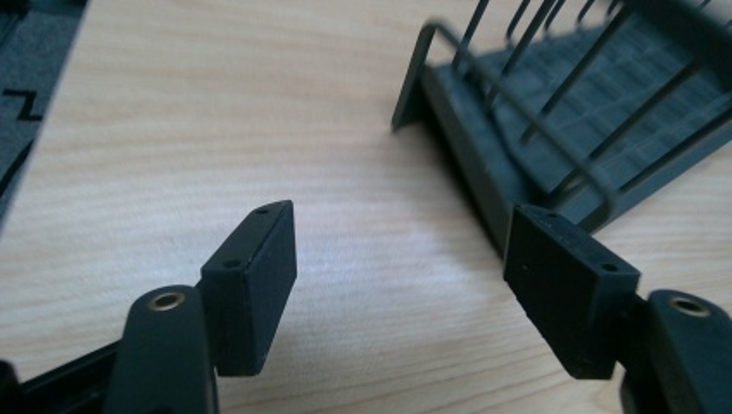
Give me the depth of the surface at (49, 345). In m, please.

0.112

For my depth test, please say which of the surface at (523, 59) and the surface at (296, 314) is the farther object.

surface at (523, 59)

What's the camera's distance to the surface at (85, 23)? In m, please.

0.185

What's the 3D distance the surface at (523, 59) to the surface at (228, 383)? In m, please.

0.187

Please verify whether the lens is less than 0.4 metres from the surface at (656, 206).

Yes.

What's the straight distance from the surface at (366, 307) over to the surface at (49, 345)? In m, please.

0.100

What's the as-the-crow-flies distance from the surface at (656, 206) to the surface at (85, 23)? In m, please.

0.311

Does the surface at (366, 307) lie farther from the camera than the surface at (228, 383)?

Yes.

